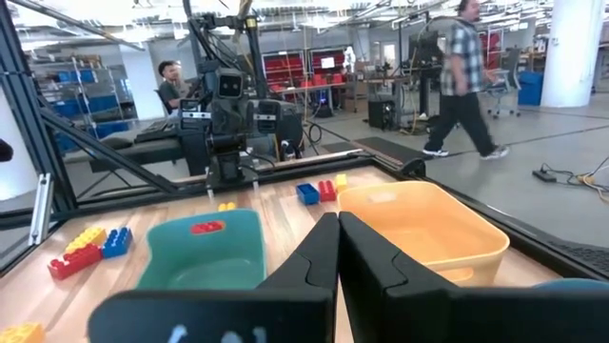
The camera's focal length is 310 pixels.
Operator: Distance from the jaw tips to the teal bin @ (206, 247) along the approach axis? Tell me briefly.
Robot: 26.8 cm along the approach axis.
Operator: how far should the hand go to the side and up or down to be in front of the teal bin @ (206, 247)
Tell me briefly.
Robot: I'd say 15.5 cm left and 19.4 cm down.
